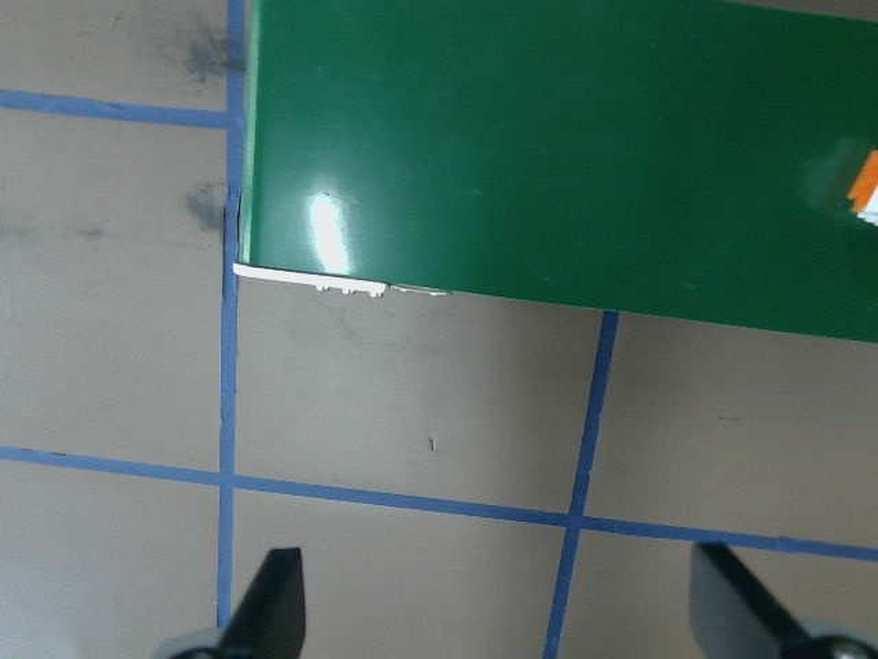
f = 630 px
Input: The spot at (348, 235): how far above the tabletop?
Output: 0 cm
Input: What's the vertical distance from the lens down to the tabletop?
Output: 32 cm
